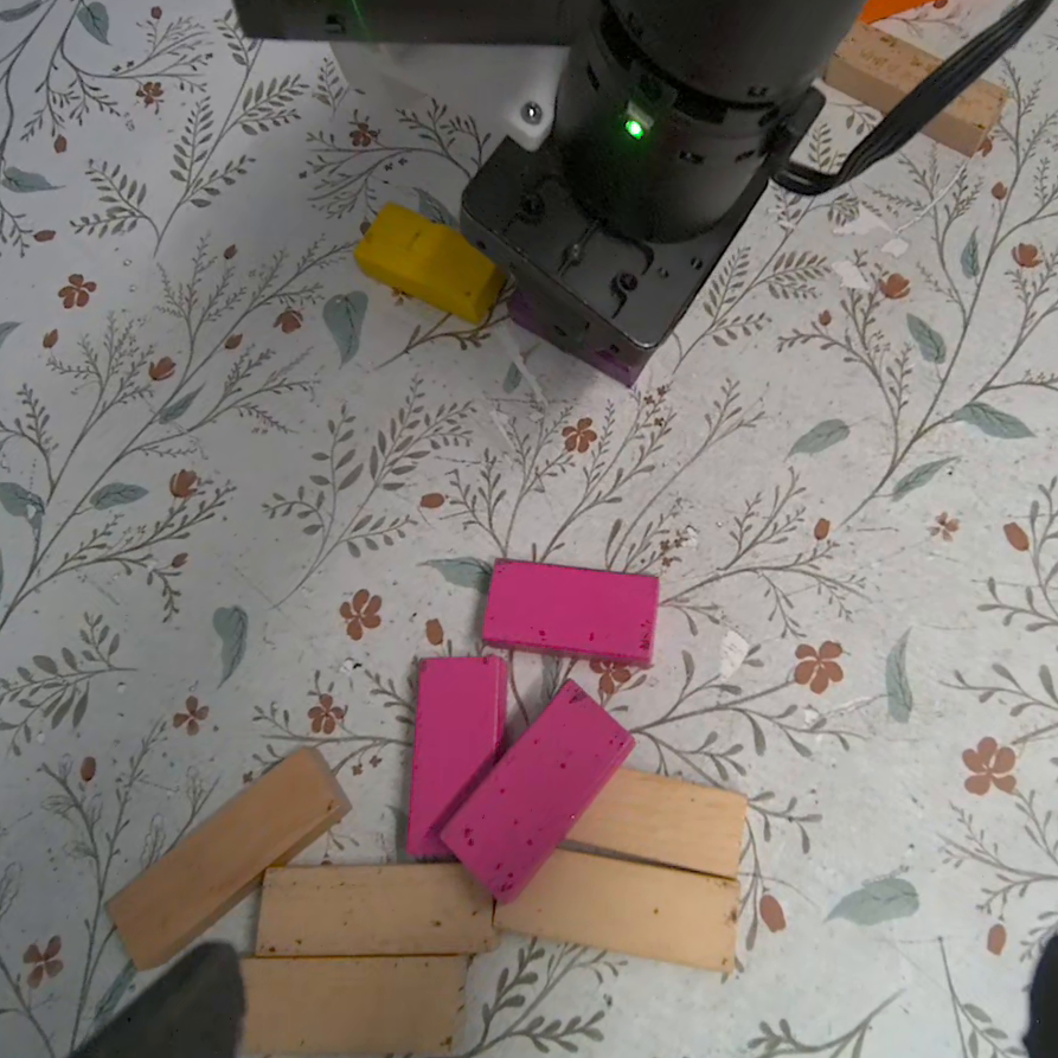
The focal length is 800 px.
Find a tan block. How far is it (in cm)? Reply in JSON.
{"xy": [293, 803], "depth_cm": 26.2}
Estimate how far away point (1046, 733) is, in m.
0.269
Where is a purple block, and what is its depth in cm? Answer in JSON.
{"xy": [459, 685], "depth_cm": 27.1}
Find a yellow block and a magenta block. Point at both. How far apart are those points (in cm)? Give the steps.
Yellow block: at (411, 255), depth ≈ 33.0 cm
Magenta block: at (530, 799), depth ≈ 24.3 cm
Difference across the image ≈ 19.2 cm
Depth difference = 33.0 - 24.3 = 8.7 cm
Total distance = sqrt(difference across the image^2 + depth difference^2) = sqrt(19.2^2 + 8.7^2) = 21.1 cm
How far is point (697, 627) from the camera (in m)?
0.288
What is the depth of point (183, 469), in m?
0.320
